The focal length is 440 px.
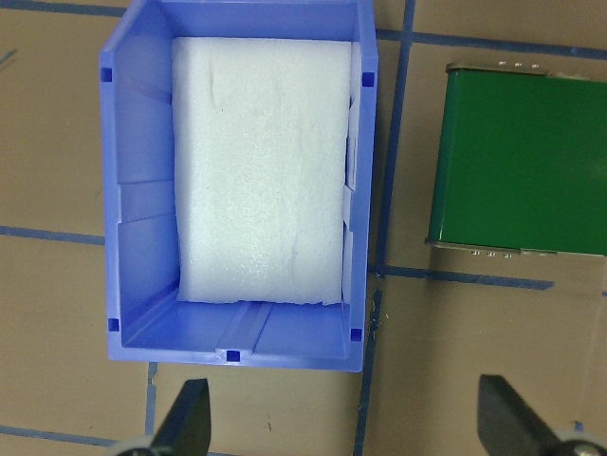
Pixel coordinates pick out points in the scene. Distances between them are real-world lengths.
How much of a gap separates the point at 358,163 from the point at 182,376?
32.8 centimetres

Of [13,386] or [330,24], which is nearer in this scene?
[330,24]

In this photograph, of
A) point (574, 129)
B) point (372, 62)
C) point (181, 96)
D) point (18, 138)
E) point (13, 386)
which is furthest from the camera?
point (13, 386)

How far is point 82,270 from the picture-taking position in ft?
1.601

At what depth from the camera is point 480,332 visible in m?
0.479

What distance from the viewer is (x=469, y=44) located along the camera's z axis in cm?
44.1

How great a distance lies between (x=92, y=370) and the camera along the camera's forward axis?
1.650 feet

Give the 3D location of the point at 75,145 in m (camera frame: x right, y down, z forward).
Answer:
(-0.247, -0.090, 0.470)

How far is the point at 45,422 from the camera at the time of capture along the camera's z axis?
514 millimetres

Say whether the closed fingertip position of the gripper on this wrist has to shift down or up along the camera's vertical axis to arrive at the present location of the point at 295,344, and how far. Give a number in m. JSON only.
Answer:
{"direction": "down", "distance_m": 0.038}

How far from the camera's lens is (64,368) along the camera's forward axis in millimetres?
504

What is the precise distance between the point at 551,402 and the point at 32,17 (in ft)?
2.275

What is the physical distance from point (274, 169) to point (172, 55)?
0.147 meters

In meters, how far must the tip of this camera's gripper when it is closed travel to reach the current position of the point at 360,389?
0.357

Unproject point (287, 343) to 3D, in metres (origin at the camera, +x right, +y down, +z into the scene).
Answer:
(-0.015, 0.095, 0.370)

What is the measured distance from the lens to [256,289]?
446mm

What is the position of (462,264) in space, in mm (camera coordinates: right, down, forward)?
(167, 37, 470)

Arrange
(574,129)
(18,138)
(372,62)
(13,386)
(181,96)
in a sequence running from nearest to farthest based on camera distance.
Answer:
(372,62) < (574,129) < (181,96) < (18,138) < (13,386)

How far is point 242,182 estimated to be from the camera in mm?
435

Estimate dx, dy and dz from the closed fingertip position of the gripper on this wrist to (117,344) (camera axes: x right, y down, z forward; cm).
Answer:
(-16.3, 3.4, 19.0)

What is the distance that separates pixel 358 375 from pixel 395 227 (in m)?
0.171

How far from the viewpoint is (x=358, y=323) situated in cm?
34.1

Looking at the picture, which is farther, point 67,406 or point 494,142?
point 67,406

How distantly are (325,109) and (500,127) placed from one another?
15.8cm

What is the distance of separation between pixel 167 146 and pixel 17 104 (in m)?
0.187

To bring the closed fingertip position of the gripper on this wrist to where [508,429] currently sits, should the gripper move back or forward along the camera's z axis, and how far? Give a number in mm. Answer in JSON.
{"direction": "back", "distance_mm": 38}

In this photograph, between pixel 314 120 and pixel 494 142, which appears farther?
pixel 314 120
